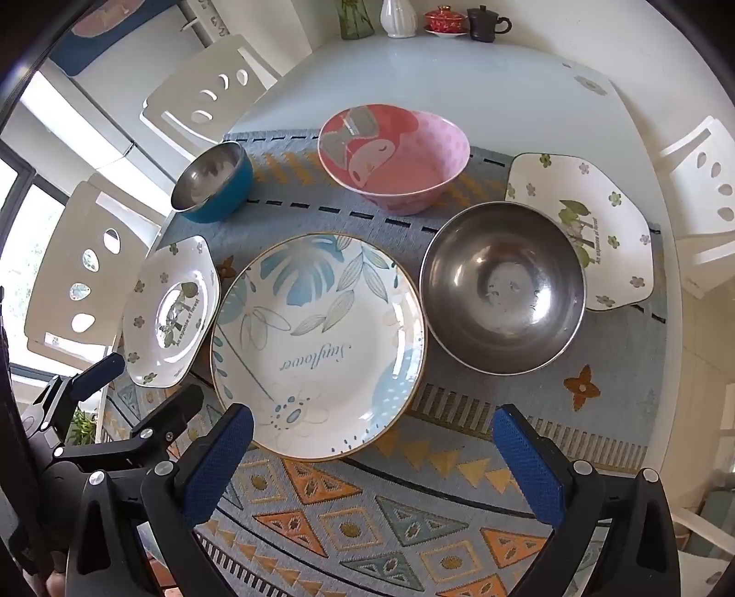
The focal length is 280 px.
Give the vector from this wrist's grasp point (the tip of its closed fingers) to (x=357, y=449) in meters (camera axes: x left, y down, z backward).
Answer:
(0.011, 0.055, -0.066)

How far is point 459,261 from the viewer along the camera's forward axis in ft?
0.659

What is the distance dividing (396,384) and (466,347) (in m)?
0.061

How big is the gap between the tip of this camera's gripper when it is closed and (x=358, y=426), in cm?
9.7

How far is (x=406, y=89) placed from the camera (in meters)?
0.342

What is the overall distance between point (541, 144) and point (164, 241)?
1.867 feet

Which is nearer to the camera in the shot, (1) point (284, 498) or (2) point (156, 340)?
(1) point (284, 498)

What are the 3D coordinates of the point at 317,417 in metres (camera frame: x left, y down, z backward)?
(0.046, 0.078, -0.230)

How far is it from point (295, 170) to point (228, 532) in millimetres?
448

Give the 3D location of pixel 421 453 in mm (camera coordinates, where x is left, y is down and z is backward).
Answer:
(-41, 105, -215)

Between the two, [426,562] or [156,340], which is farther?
[156,340]

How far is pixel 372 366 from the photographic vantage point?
23.4cm

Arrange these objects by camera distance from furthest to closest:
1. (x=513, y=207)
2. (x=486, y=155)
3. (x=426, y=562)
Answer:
1. (x=486, y=155)
2. (x=426, y=562)
3. (x=513, y=207)

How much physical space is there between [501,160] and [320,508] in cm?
41.9

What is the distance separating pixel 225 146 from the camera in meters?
0.286

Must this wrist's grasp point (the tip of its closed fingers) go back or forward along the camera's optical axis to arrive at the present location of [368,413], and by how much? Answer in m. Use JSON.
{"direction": "forward", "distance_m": 0.090}

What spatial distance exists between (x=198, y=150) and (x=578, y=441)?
31.16 inches

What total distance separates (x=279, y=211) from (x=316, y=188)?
0.052 meters

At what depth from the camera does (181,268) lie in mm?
304

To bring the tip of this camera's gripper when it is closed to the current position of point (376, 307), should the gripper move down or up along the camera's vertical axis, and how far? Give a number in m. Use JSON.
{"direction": "up", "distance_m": 0.052}

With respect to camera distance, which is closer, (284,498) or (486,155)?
(284,498)

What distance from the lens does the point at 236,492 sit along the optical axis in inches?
9.13

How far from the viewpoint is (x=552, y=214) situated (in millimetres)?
236

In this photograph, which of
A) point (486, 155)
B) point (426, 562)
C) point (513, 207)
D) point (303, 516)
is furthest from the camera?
point (486, 155)

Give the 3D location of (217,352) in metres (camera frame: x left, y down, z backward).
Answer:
(0.147, 0.025, -0.242)

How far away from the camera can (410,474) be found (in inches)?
8.34

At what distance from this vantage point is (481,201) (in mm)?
263
